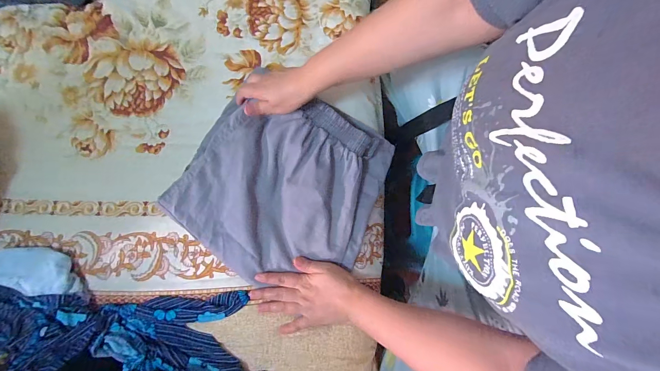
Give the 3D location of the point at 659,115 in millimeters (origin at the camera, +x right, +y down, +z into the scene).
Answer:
(167, -35, 158)

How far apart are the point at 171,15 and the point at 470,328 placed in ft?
2.247

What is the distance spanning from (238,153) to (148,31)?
32.4 cm

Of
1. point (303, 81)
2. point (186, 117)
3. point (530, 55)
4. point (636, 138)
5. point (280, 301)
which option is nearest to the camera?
point (636, 138)

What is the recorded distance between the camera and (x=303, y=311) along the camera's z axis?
46.6 cm

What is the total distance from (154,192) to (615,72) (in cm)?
57.4

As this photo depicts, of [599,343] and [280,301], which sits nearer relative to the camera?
[599,343]

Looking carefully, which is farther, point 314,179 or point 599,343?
point 314,179

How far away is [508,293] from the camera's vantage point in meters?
0.235

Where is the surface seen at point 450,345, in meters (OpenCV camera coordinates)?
(0.128, 0.171, 0.334)

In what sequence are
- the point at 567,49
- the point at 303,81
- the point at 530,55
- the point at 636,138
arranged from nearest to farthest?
the point at 636,138, the point at 567,49, the point at 530,55, the point at 303,81

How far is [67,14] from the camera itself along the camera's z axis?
0.581 metres

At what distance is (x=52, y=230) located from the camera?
1.675 feet

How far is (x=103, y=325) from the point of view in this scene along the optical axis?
1.527 feet

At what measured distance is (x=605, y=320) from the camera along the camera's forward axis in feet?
0.583

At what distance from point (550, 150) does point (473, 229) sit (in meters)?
0.088

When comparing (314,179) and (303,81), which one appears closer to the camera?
(303,81)

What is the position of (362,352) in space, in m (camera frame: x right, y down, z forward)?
(0.048, 0.251, 0.472)

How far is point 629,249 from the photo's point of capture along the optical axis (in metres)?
0.170

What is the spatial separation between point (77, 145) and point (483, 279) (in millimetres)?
651

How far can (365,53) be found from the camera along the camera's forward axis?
1.222 feet

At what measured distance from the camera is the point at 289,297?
469mm

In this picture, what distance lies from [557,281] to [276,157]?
1.220 feet
